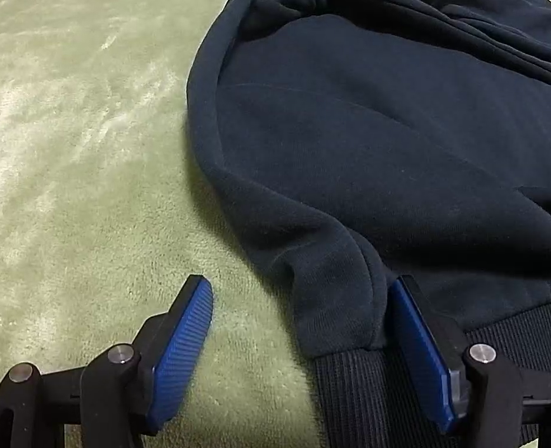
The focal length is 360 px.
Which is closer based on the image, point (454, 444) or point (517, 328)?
point (454, 444)

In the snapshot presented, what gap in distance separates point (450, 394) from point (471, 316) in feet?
0.198

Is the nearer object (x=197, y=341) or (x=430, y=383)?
(x=430, y=383)

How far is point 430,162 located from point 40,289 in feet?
0.515

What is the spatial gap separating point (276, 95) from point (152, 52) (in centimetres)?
10.0

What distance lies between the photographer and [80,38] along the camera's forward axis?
21.3 centimetres

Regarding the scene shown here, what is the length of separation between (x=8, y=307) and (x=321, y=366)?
115 mm

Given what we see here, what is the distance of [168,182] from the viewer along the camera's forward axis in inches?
5.66

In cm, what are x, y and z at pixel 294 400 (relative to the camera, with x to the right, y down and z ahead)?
(0.5, 5.4, 10.2)

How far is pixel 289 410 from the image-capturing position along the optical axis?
100 millimetres

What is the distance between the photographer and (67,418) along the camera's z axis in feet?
0.217

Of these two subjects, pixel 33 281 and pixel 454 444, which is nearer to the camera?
pixel 454 444

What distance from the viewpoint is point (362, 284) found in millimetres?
107

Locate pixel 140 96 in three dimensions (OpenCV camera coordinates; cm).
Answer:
(-7.3, -6.6, 17.6)

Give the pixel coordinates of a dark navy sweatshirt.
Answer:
(425,135)

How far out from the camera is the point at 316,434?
9.6 centimetres

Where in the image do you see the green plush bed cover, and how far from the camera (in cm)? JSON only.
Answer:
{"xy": [13, 165], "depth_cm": 14.4}

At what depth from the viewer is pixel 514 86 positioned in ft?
0.666

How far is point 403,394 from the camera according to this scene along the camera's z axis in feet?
0.314
